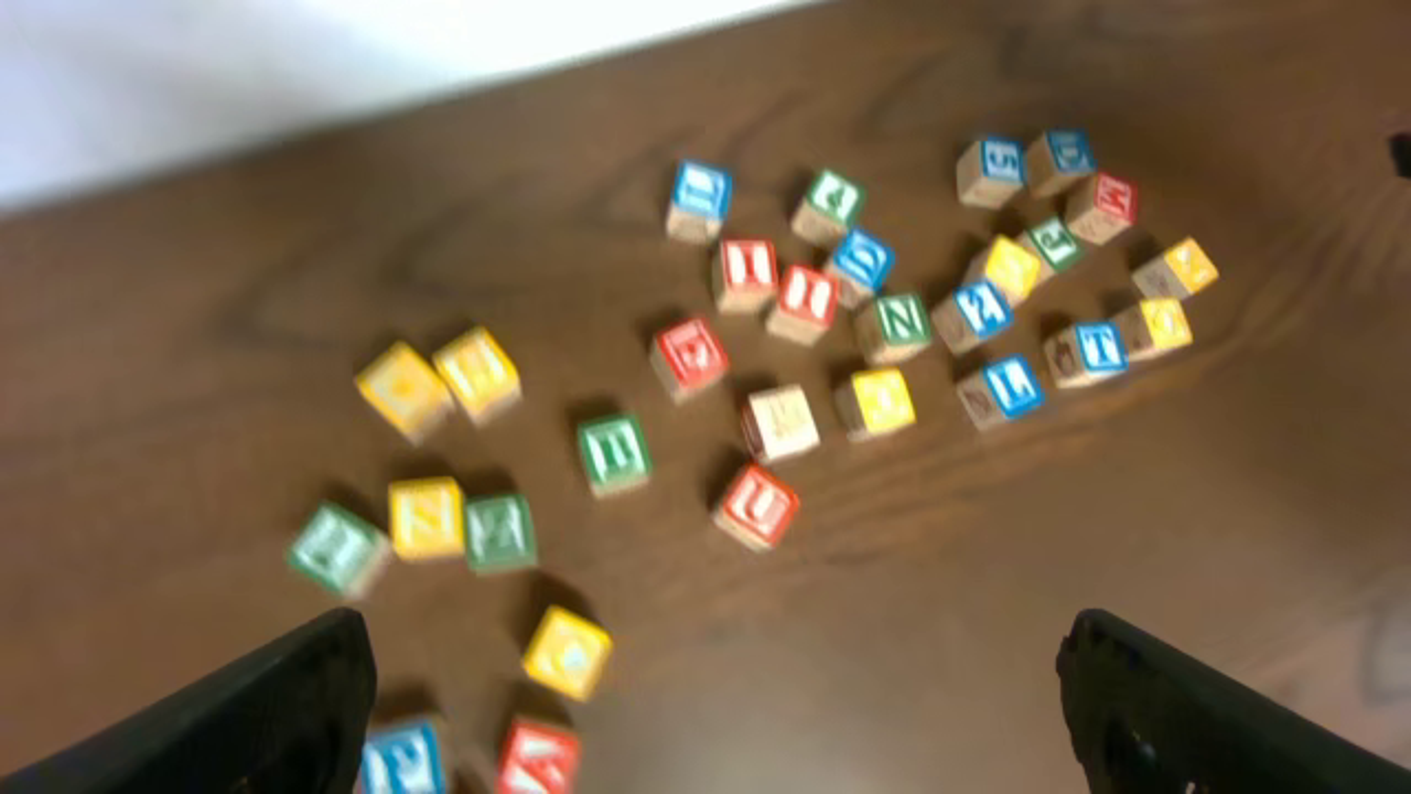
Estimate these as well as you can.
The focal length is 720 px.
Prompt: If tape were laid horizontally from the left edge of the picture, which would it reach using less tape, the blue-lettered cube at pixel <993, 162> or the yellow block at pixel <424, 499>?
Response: the yellow block

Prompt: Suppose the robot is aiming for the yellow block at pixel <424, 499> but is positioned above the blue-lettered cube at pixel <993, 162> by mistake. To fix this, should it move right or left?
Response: left

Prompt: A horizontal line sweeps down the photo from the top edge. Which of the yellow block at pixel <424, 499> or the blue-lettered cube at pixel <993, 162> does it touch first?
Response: the blue-lettered cube

